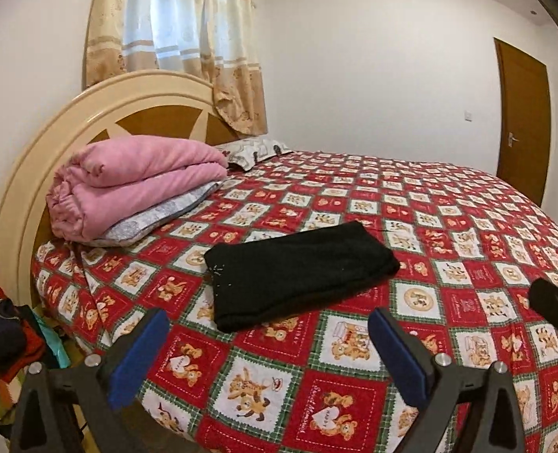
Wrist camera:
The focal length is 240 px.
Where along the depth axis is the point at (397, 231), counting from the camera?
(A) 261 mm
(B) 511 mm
(B)
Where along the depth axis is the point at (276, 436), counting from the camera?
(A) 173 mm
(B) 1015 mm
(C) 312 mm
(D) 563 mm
(A)
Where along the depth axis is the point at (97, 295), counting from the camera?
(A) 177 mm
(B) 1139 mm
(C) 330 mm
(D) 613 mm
(C)
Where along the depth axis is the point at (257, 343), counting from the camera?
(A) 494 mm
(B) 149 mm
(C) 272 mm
(C)
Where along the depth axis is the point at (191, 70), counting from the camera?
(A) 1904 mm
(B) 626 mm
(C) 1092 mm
(C)
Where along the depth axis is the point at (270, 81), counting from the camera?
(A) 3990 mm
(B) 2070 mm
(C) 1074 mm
(B)
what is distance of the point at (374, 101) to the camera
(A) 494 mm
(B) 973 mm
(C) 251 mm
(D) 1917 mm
(D)
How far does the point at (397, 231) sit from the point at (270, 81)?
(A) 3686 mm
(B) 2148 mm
(B)
